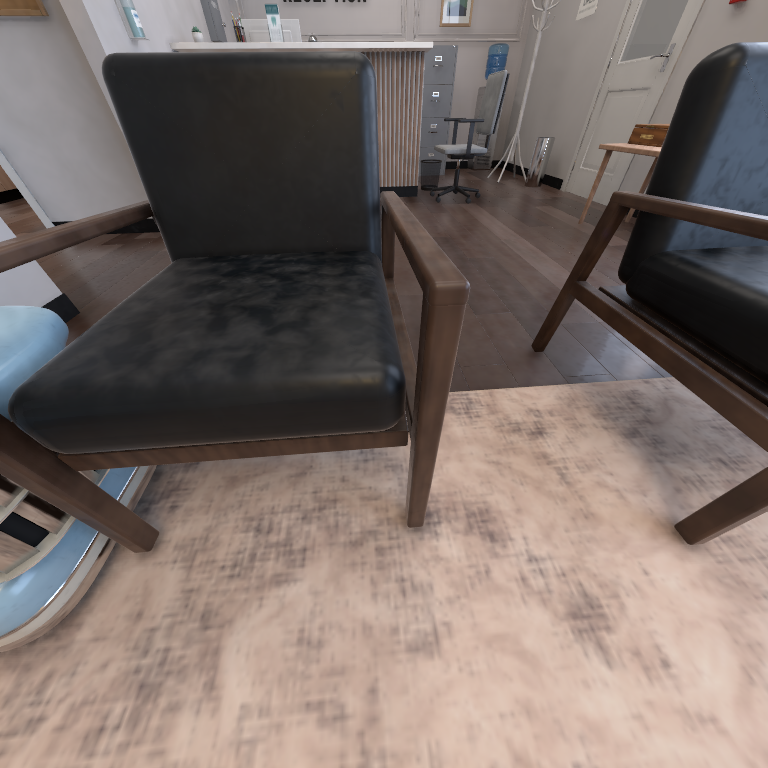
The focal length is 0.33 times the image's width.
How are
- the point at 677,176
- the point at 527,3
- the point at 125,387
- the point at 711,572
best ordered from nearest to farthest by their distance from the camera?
the point at 125,387 → the point at 711,572 → the point at 677,176 → the point at 527,3

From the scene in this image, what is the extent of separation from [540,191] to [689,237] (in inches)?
142.14

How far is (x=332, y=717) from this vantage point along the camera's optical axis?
469 millimetres

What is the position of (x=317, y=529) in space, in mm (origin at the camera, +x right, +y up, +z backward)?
(-156, -341, -681)

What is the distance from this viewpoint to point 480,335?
1.277 metres

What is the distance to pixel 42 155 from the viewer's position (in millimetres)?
2085

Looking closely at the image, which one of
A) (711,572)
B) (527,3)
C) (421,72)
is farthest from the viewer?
(527,3)

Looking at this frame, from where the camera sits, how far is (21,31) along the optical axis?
5.618ft

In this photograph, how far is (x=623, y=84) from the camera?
8.717 feet

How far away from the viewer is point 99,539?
609 millimetres

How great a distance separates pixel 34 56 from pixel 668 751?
3.868m

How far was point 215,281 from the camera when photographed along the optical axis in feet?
1.973

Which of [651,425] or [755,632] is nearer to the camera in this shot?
[755,632]

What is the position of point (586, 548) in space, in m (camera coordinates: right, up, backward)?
(0.449, -0.365, -0.645)

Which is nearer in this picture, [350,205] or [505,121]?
[350,205]

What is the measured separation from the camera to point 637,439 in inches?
33.70

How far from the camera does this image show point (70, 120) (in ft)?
6.488

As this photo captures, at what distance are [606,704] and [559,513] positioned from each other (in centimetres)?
31.5

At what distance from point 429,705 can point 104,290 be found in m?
2.296

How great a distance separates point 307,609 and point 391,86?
3927 mm

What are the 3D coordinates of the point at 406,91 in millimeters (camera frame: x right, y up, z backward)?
(215, 2797, -2779)

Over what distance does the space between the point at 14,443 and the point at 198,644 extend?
453 millimetres
